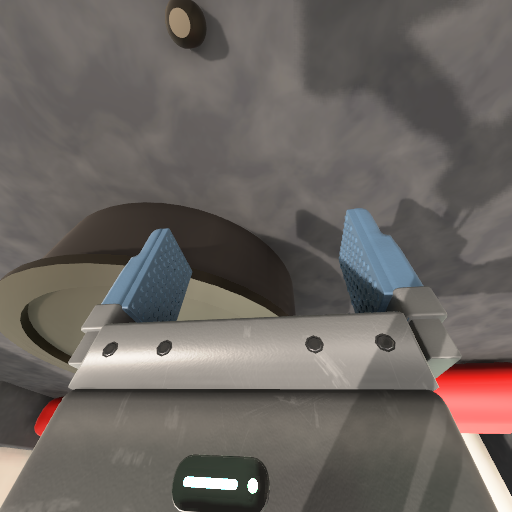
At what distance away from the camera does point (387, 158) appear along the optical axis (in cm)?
19.7

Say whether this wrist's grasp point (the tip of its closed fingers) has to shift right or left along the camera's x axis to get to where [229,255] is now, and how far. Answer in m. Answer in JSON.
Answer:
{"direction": "left", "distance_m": 0.027}

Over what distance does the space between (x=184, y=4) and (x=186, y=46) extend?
18 millimetres

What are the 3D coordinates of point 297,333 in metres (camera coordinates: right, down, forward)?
(0.012, 0.022, 0.062)

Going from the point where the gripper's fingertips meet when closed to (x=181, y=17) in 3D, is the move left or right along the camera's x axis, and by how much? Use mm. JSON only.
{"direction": "left", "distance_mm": 44}

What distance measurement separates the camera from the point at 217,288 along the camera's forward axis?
176 mm

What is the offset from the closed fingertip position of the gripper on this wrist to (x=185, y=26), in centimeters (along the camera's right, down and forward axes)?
(-4.2, -12.7, -0.2)

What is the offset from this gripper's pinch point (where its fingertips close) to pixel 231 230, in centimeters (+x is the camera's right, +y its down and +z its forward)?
(-2.8, -2.1, 11.1)

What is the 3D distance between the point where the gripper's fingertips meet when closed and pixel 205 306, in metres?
0.111

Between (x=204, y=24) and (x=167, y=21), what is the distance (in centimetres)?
2.3

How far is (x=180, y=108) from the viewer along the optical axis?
0.580 feet

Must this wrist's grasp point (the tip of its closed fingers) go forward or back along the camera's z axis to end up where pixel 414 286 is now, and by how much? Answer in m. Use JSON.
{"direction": "back", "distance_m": 0.057}

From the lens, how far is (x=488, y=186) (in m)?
0.211

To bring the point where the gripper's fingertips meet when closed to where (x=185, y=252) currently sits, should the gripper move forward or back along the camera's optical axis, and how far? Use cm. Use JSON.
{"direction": "forward", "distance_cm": 6.5}

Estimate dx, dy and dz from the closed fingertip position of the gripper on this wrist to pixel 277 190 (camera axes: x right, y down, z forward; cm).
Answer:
(2.0, -5.9, 9.2)

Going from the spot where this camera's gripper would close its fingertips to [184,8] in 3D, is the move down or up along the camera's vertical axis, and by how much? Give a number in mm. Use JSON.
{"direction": "up", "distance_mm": 133}

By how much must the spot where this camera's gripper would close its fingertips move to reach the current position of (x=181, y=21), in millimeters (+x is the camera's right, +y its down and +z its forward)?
(-44, -128, -4)

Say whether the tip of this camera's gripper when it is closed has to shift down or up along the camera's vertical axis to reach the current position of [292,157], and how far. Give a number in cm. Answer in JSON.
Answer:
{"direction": "up", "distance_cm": 8.2}

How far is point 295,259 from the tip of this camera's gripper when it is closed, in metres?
0.168
